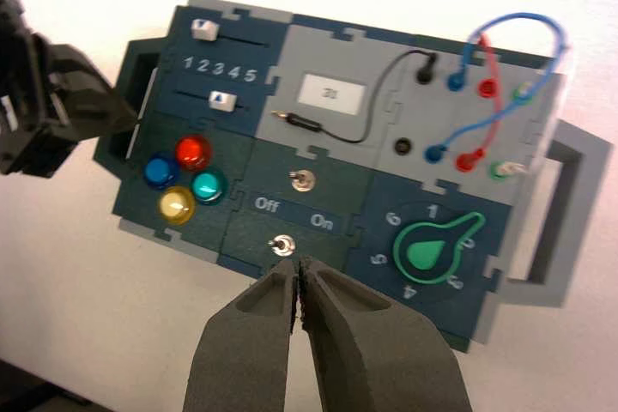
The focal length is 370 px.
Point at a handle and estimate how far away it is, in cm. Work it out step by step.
Position in the image: (577, 149)
Opposite edges: (529, 303), (587, 132)
Span in pixels = sqrt((587 - 529)^2 + (303 - 132)^2) = 181 px
Real span: about 12.5 cm
Distance = focal length * real span / span in pixels = 370 * 12.5 / 181 = 25.6 cm
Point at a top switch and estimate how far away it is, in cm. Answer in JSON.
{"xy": [206, 27], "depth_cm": 30.5}
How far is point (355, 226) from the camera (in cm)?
28.0
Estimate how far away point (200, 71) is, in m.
0.320
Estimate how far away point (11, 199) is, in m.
0.467
